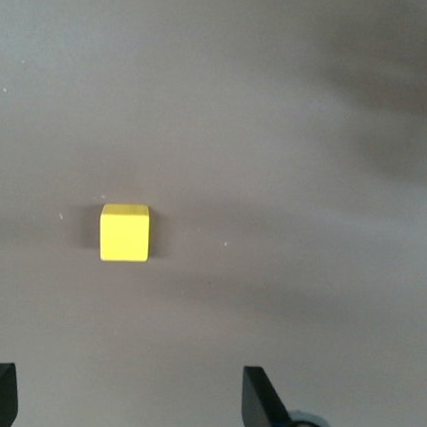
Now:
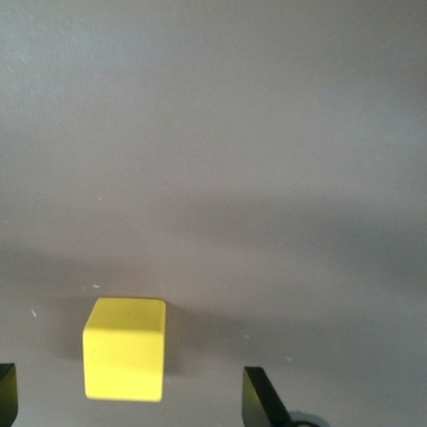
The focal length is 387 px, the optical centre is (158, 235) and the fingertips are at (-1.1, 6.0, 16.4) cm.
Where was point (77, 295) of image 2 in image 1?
[90, 203]
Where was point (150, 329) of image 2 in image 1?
[142, 214]
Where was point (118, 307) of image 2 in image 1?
[120, 206]
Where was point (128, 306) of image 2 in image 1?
[126, 206]
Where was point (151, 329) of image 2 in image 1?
[143, 214]
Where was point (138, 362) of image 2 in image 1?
[134, 235]
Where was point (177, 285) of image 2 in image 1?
[157, 195]
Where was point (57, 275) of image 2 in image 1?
[77, 189]
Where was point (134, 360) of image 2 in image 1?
[132, 234]
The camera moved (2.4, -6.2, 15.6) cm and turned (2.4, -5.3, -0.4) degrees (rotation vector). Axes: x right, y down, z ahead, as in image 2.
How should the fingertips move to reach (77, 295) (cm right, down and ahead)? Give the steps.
Match in image 1: (90, 203)
Lens distortion: small
Corrected for the turn = (90, 203) rotated by (-2.4, 5.3, 0.4) degrees = (127, 219)
Shift in y = 219 - 295 = -76 px
Pixels from centre = 219 - 235 = -16 px
Depth = (focal length * move down - pixels from centre * move ahead) / shift = (387 * (-6.2) - (-16) * 15.6) / (-76) = (-2399.4 - (-249.6)) / (-76) = -2149.8 / (-76) = 28.3 cm
Right of the camera = (x - centre x) * depth / focal length = (77 - 158) * 28.3 / 387 = -5.9 cm
Down from the camera = (y - centre y) * depth / focal length = (295 - 235) * 28.3 / 387 = 4.4 cm
From the fingertips = (right, down, depth) - fingertips = (-5.9, 4.4, 28.3) - (-1.1, 6.0, 16.4) = (-4.8, -1.6, 11.9) cm
Between the fingers? no
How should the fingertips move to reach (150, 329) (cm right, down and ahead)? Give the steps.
Match in image 1: (142, 214)
Lens distortion: small
Corrected for the turn = (142, 214) rotated by (-2.4, 5.3, 0.4) degrees = (178, 230)
Shift in y = 230 - 329 = -99 px
Pixels from centre = 230 - 235 = -5 px
Depth = (focal length * move down - pixels from centre * move ahead) / shift = (387 * (-6.2) - (-5) * 15.6) / (-99) = (-2399.4 - (-78)) / (-99) = -2321.4 / (-99) = 23.4 cm
Right of the camera = (x - centre x) * depth / focal length = (150 - 158) * 23.4 / 387 = -0.5 cm
Down from the camera = (y - centre y) * depth / focal length = (329 - 235) * 23.4 / 387 = 5.7 cm
From the fingertips = (right, down, depth) - fingertips = (-0.5, 5.7, 23.4) - (-1.1, 6.0, 16.4) = (0.6, -0.3, 7.0) cm
Between the fingers? no
